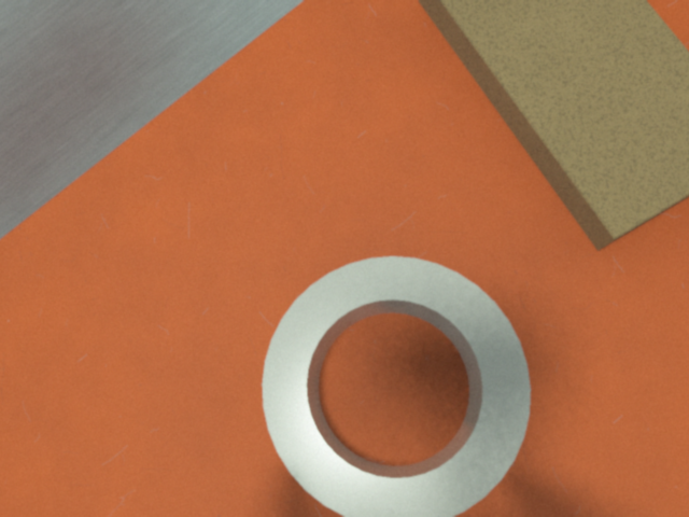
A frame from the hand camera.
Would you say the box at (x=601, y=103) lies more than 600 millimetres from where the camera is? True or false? false
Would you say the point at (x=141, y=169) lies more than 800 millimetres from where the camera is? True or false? false
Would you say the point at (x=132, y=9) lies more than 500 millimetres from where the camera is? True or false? true
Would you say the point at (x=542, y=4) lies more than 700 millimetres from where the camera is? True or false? false
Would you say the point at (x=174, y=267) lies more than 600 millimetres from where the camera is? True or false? false
